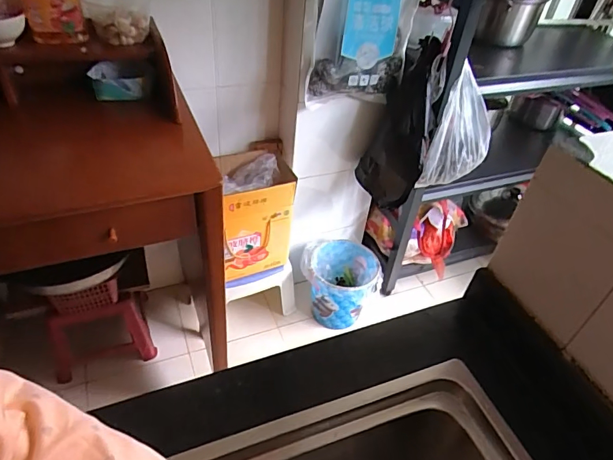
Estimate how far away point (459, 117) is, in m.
1.078
